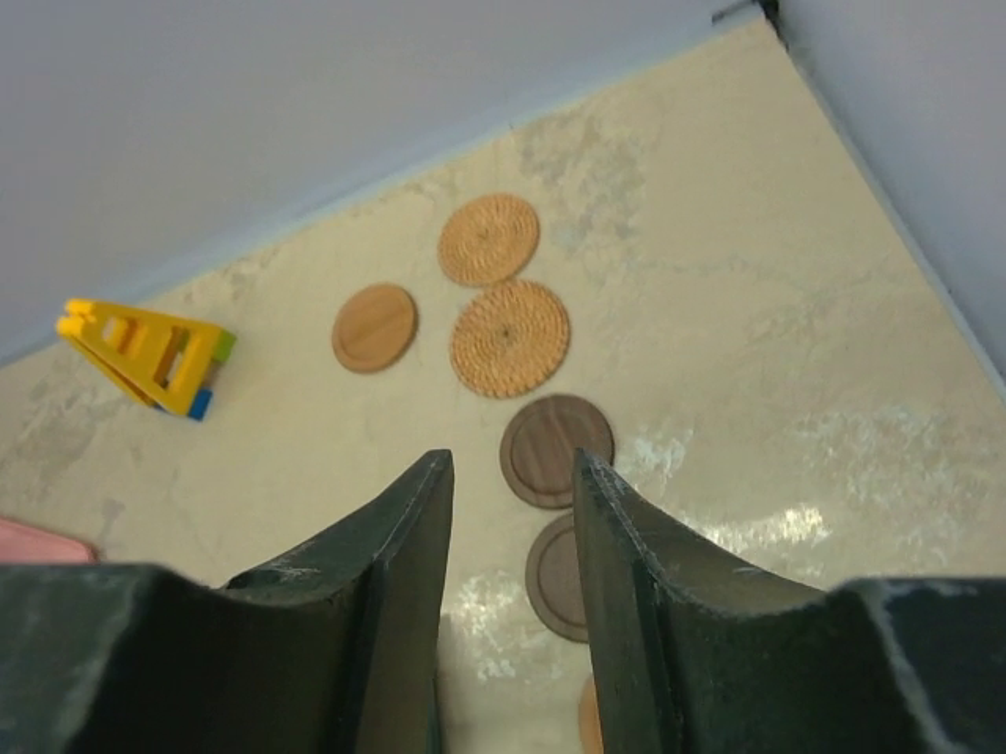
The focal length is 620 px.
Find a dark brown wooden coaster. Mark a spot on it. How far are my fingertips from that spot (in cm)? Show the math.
Where the fingertips would meet: at (509, 461), depth ≈ 14.9 cm
Dark brown wooden coaster: at (557, 424), depth ≈ 48.1 cm
Forward = object depth - fingertip depth = 48.1 - 14.9 = 33.2 cm
Right of the fingertips ≈ 3.4 cm
Down from the fingertips ≈ 1.2 cm
Distance = sqrt(forward^2 + right^2 + down^2) = sqrt(33.2^2 + 3.4^2 + 1.2^2) = 33.4 cm
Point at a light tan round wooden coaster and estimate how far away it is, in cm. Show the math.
Pixel: (374, 322)
Edge pixels: (340, 362), (408, 294)
Size in the image = sqrt((408 - 340)^2 + (362 - 294)^2) = 96 px
Actual size ≈ 9.0 cm
Distance from the camera = focal length * actual size / size in the image = 620 * 9.0 / 96 = 58.1 cm
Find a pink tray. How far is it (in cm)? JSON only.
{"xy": [22, 542], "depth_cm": 64.4}
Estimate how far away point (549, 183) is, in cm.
57.5
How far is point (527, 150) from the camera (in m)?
0.599
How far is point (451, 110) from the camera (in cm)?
62.6
